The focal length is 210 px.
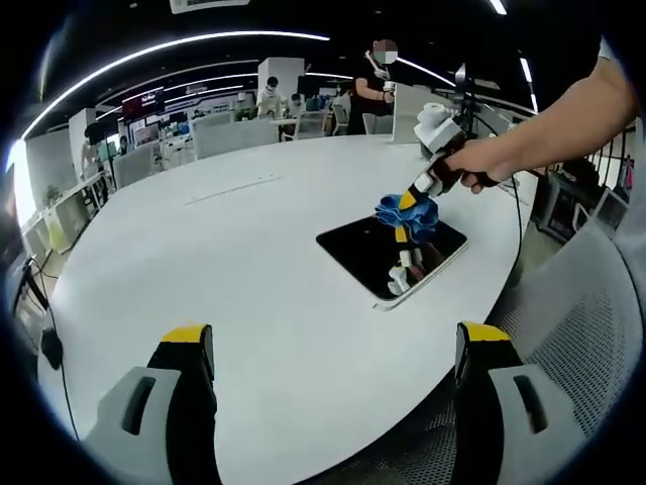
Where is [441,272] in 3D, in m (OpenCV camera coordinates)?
(0.165, 0.045, 0.288)

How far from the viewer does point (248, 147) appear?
1.113 m

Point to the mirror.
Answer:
(389,255)

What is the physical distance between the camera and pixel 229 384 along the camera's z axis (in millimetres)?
157

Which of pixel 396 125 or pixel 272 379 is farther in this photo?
pixel 396 125

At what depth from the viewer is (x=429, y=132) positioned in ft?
0.910

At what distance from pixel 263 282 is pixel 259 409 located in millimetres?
168

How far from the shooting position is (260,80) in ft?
12.200

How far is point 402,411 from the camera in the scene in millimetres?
139

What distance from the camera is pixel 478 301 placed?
23.7 centimetres

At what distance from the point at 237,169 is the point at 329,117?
9.456ft

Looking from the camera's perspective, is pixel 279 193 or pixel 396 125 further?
pixel 396 125

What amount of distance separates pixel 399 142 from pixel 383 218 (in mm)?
946

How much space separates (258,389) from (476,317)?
26.6 cm

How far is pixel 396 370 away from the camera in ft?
0.576

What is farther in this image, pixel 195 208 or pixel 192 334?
pixel 195 208

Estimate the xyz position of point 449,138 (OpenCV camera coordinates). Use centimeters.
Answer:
(17.8, -15.5, 25.7)

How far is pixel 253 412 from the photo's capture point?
0.137m

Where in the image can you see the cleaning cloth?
(406, 213)
